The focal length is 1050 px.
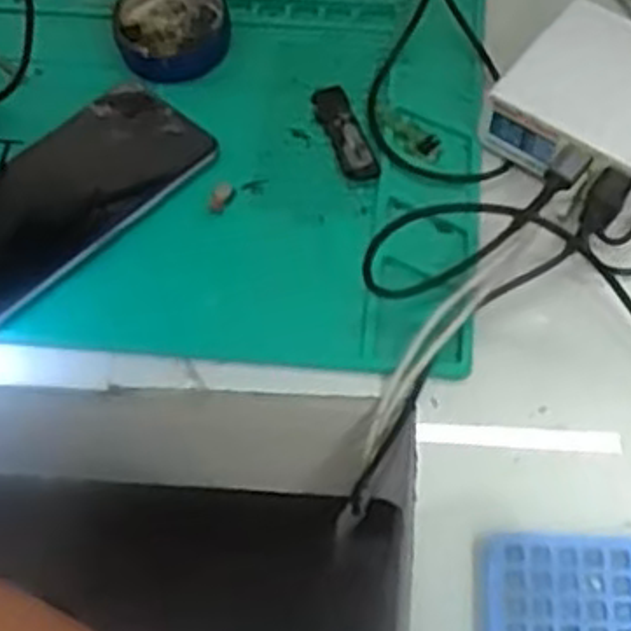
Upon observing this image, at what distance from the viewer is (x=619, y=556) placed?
41.3 centimetres

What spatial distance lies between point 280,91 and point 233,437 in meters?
0.19

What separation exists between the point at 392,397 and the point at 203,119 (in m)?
0.19

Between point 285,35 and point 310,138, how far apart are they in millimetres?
78

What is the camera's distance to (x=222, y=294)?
49.6 centimetres

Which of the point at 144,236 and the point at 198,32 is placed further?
the point at 198,32

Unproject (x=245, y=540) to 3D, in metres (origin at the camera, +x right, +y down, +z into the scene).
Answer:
(-0.075, 0.242, 1.127)

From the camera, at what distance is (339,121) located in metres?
0.55

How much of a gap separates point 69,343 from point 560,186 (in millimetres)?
243

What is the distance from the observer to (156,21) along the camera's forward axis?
1.958 feet

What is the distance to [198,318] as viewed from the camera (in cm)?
49.0

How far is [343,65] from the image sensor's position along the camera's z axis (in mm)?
572

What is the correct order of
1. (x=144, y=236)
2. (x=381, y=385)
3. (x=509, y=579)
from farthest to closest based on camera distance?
(x=144, y=236)
(x=381, y=385)
(x=509, y=579)

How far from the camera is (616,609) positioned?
0.41 meters

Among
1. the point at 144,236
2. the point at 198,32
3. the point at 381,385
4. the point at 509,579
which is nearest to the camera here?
the point at 509,579

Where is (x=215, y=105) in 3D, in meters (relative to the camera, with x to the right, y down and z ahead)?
(-0.053, -0.112, 0.561)

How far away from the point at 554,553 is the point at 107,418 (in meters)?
0.22

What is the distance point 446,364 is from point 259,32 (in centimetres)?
23.8

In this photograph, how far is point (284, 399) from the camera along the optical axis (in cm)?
47.8

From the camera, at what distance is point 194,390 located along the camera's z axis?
0.48 metres

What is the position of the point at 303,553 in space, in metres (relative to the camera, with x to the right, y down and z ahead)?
(-0.013, 0.252, 1.109)

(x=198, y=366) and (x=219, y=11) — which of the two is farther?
(x=219, y=11)
